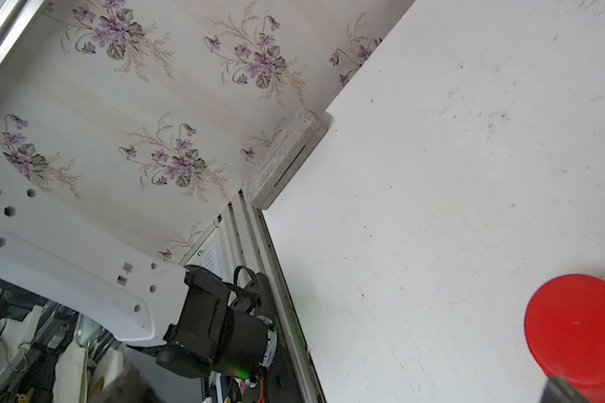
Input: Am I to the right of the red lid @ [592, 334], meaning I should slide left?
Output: no
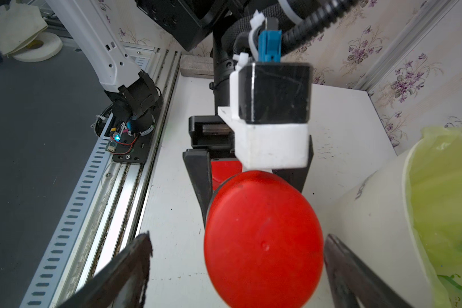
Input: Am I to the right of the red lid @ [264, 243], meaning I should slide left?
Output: no
